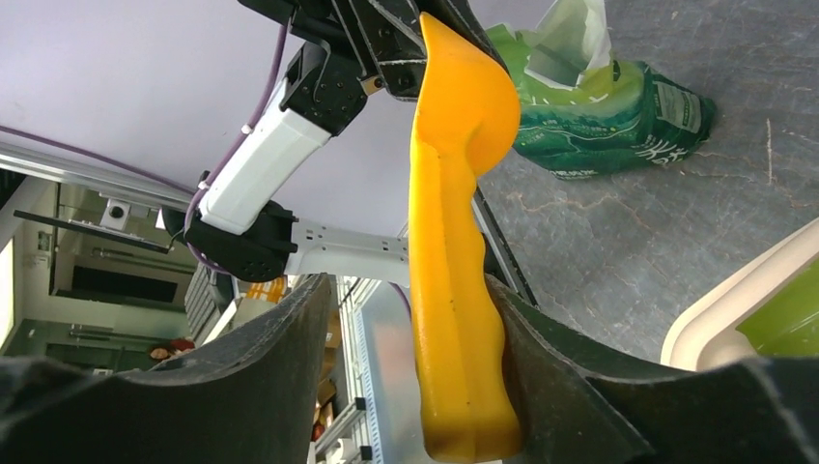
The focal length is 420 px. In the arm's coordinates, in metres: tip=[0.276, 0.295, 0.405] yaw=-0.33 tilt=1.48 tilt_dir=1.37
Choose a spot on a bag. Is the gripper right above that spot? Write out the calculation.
Bag: at (612, 120)
Going straight down, the gripper lands at: (802, 385)
Gap right in the picture ≈ -0.013 m
Gap up in the picture ≈ 0.231 m
Picture right, in the arm's axes = (cos(yaw), sin(yaw)) = (cos(-0.33), sin(-0.33)) = (0.946, -0.324)
Picture up, in the arm's axes = (-sin(yaw), cos(yaw)) = (0.324, 0.946)
Move = gap right × picture right + gap up × picture up = -0.013 × (0.946, -0.324) + 0.231 × (0.324, 0.946) = (0.063, 0.223) m
New position = tip + move = (0.276, 0.295) + (0.063, 0.223) = (0.339, 0.518) m
Distance to move = √(0.063² + 0.223²) = 0.232 m
Lined up (within 0.02 m)? 0.232 ≥ 0.02, so no
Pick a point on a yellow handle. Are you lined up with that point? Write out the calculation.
Yellow handle: at (467, 113)
Going straight down, the gripper lands at: (802, 385)
Gap right in the picture ≈ 0.031 m, ignoring height (the point only appears left of the landing spot because of the viewpoint)
Gap up in the picture ≈ 0.064 m
Picture right, in the arm's axes = (cos(yaw), sin(yaw)) = (cos(-0.33), sin(-0.33)) = (0.946, -0.324)
Picture up, in the arm's axes = (-sin(yaw), cos(yaw)) = (0.324, 0.946)
Move = gap right × picture right + gap up × picture up = 0.031 × (0.946, -0.324) + 0.064 × (0.324, 0.946) = (0.050, 0.051) m
New position = tip + move = (0.276, 0.295) + (0.050, 0.051) = (0.326, 0.346) m
Distance to move = √(0.050² + 0.051²) = 0.071 m
Lined up (within 0.02 m)? 0.071 ≥ 0.02, so no
